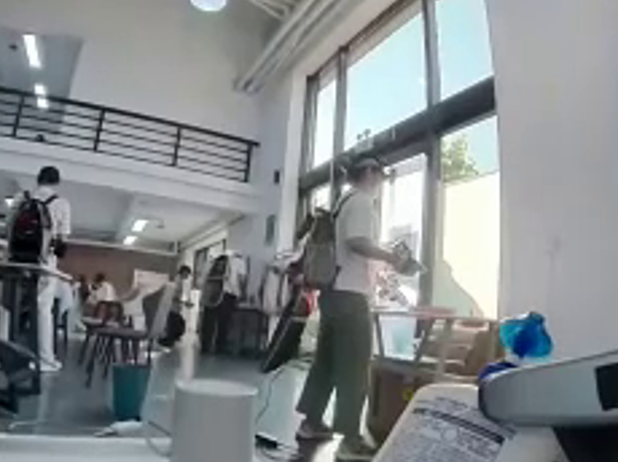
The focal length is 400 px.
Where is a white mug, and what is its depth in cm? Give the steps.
Pixel: (213, 414)
Endpoints: (173, 432), (251, 432)
Apparent size = 251 - 173 = 78 px
Physical size ~ 7.8 cm
Distance = focal length * physical size / apparent size = 400 * 7.8 / 78 = 40.0 cm
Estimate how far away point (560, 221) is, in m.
2.25
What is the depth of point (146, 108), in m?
6.45
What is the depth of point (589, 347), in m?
1.99
